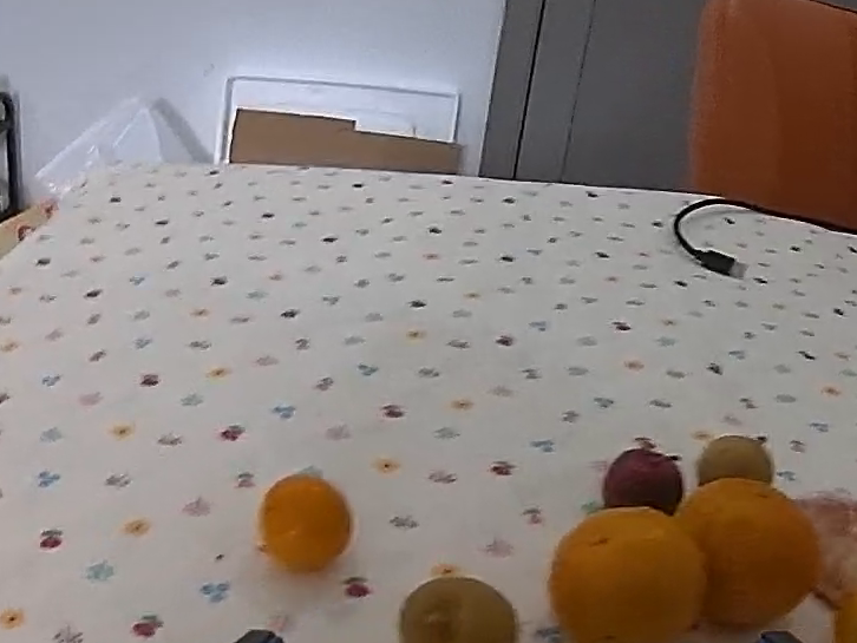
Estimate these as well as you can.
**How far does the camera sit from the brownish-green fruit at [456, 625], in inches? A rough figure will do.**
8 in.

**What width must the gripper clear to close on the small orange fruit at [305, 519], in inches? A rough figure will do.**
1 in.

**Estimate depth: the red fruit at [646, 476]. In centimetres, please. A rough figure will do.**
27 cm.

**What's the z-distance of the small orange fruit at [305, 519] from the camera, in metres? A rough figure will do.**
0.22 m.

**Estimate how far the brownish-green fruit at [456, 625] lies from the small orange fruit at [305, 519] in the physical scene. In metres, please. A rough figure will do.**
0.05 m.

